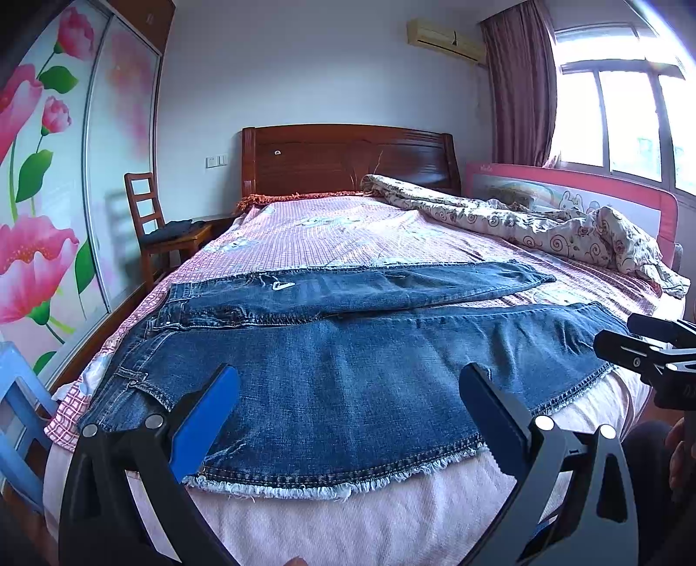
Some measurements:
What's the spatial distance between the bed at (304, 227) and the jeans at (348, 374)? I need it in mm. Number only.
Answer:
820
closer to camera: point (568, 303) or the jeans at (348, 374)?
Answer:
jeans at (348, 374)
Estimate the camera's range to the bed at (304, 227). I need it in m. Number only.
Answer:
0.980
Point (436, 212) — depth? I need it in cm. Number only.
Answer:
114.1
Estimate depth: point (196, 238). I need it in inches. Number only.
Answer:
47.8
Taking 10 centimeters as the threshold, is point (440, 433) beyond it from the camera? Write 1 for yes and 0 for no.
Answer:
1
